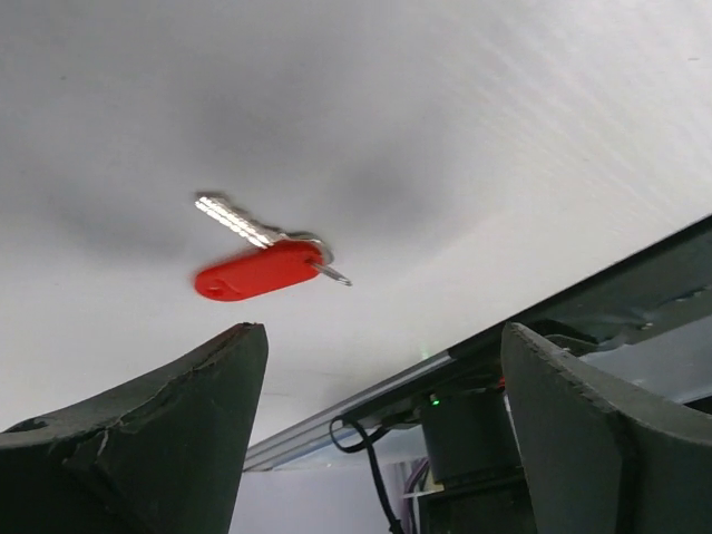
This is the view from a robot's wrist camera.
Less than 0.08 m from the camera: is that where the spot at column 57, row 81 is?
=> no
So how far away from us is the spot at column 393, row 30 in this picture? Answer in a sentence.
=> It's 0.100 m away.
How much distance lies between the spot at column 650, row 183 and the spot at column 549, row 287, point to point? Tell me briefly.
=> Just about 0.074 m.
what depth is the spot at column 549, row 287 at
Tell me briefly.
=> 0.222 m from the camera.
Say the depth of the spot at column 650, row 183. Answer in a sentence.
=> Its depth is about 0.160 m.
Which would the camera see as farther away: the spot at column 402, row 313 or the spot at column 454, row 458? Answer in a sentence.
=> The spot at column 454, row 458 is deeper.
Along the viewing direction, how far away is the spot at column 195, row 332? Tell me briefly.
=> Somewhere near 0.214 m.
